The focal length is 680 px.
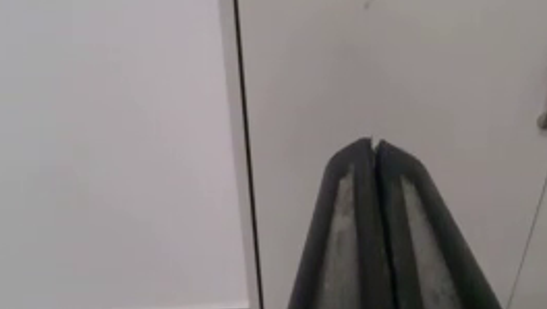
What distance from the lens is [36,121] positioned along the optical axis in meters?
0.80

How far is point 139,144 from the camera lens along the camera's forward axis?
82.3 cm

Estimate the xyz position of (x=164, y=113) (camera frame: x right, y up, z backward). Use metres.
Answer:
(-0.125, 0.047, -0.799)

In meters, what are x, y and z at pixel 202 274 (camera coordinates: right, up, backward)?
(-0.102, -0.173, -0.979)

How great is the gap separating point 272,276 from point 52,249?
18.31 inches

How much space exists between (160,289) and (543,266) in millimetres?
573

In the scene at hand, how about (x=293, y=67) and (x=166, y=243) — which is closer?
(x=293, y=67)

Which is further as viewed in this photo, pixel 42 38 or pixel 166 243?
pixel 166 243

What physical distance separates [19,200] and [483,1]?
651 mm

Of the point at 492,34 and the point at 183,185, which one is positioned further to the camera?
the point at 183,185

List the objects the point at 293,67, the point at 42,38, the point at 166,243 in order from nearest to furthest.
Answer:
1. the point at 293,67
2. the point at 42,38
3. the point at 166,243

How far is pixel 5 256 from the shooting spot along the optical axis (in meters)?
0.93

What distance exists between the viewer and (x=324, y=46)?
1.431ft

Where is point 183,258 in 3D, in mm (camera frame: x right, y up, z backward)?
(-125, -145, -954)

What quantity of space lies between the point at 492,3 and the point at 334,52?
0.343 feet

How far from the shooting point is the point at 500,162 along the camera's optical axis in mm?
518

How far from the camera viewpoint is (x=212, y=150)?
0.84 m

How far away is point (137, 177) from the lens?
2.807 ft

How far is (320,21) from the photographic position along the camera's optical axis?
426 millimetres

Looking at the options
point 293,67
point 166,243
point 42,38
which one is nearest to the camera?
point 293,67

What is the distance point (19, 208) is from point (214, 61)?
0.33 meters

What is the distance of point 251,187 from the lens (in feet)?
1.65

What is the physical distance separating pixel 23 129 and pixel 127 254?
0.757 ft
